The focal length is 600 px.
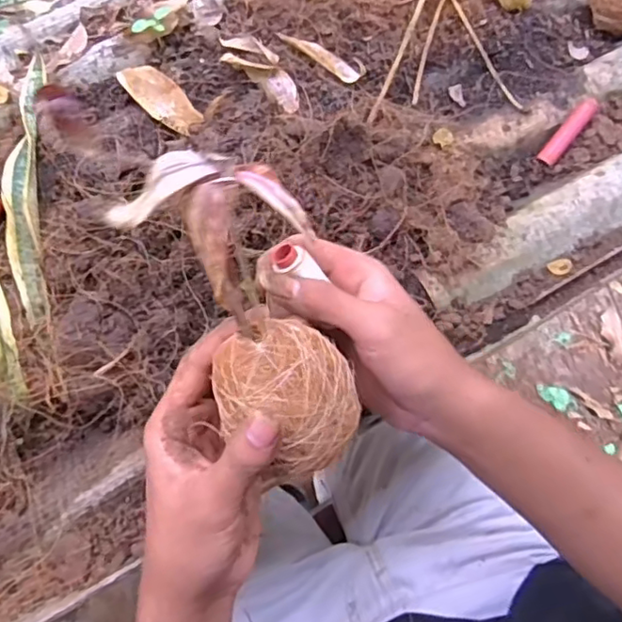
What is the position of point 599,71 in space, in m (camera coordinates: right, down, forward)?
(0.219, -0.185, 0.457)

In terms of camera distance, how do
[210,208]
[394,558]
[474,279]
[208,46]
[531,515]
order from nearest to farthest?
[210,208] < [531,515] < [474,279] < [208,46] < [394,558]

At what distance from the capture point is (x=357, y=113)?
427 mm

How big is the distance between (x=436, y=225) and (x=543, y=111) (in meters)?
0.13

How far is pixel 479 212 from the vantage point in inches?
16.34

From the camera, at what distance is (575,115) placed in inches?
17.40

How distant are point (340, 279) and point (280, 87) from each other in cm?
21.1

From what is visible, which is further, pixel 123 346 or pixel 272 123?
pixel 272 123

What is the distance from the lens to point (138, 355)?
1.223 feet

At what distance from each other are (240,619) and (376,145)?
37.8cm

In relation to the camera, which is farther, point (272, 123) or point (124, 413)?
point (272, 123)

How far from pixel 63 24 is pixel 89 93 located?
80mm

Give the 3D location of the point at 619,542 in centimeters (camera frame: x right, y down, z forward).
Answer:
(16.6, 12.2, 35.2)

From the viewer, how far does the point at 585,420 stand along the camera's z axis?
109.2 centimetres

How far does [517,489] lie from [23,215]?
13.86 inches

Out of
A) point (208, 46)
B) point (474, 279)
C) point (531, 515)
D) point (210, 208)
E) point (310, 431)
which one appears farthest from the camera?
point (208, 46)

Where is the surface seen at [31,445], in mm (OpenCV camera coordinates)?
(-176, 82, 380)

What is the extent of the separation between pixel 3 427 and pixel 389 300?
9.68 inches

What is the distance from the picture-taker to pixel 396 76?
0.45 metres

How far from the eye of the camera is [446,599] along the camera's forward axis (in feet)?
1.58

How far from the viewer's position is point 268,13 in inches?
17.57

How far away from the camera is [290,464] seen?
27.4 centimetres

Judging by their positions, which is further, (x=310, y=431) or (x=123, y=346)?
(x=123, y=346)
